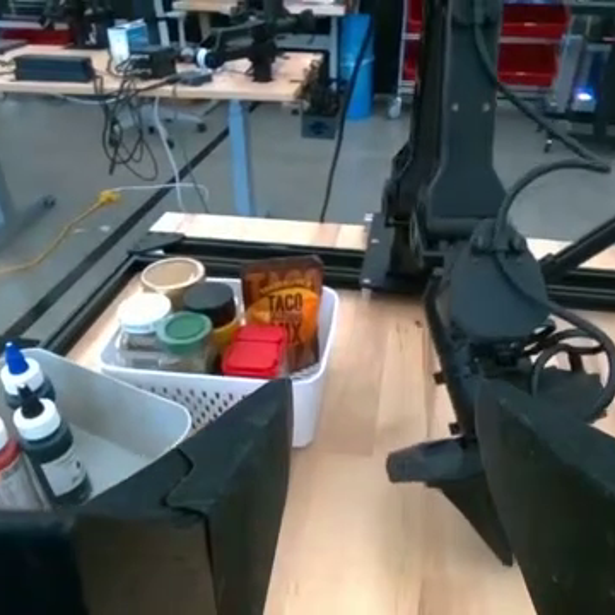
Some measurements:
Question: can u tell if the red box at (255,349) is left or right of gripper
Answer in a sentence.
Answer: I'd say left.

